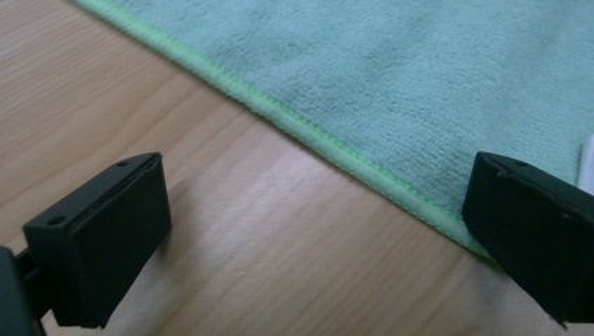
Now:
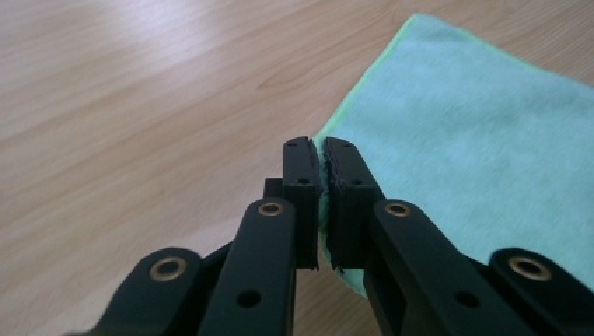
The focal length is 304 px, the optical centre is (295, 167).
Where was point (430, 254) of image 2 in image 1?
on the gripper
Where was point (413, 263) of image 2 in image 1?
on the gripper
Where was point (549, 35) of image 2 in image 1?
out of view
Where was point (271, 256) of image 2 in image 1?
on the gripper
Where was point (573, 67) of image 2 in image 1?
out of view
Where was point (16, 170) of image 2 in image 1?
out of view
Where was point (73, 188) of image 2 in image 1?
out of view
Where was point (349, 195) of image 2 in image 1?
moved
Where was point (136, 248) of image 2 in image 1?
out of view
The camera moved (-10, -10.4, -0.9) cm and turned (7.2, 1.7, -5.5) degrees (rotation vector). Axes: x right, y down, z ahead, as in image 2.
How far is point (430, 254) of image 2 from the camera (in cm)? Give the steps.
Match in image 1: it moves with the camera, so can't triangulate
Depth: about 6.2 cm
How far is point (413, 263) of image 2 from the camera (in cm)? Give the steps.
Match in image 1: it moves with the camera, so can't triangulate
Depth: about 6.0 cm
